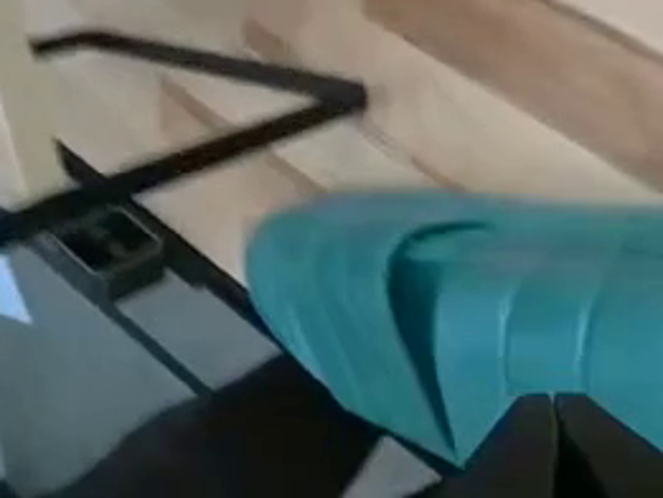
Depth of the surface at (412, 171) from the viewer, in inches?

Approximately 13.9 in

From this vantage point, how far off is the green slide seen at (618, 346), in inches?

Approximately 8.1 in

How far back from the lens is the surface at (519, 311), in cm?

Approximately 22.6 cm

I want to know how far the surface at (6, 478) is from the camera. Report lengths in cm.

Approximately 384.7 cm

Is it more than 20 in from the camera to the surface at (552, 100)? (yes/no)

No

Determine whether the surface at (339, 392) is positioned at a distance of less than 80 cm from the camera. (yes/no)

Yes

